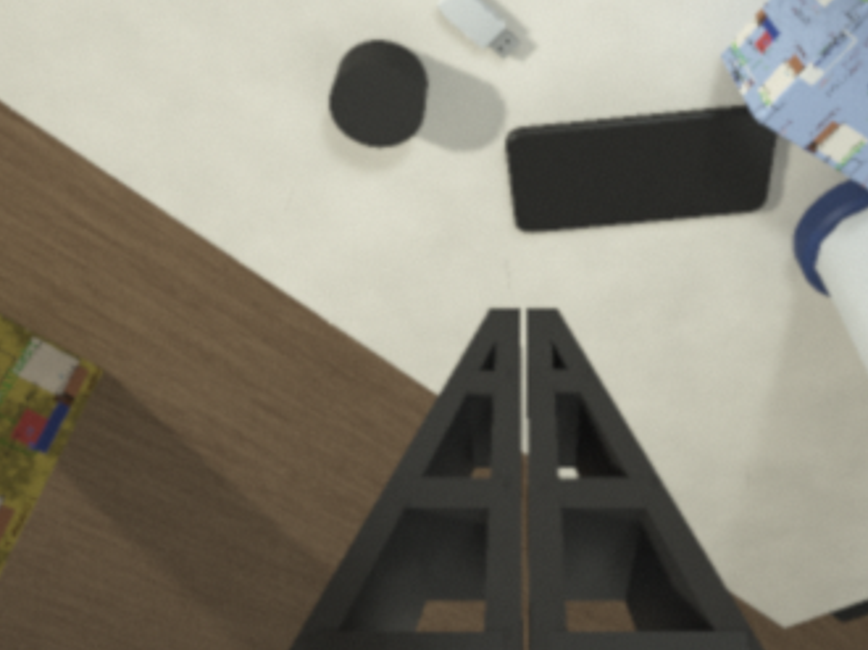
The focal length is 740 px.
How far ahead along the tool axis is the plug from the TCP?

0.263m

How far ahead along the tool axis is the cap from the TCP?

0.242m

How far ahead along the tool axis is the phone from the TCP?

0.262m

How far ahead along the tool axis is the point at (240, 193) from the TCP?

0.261m

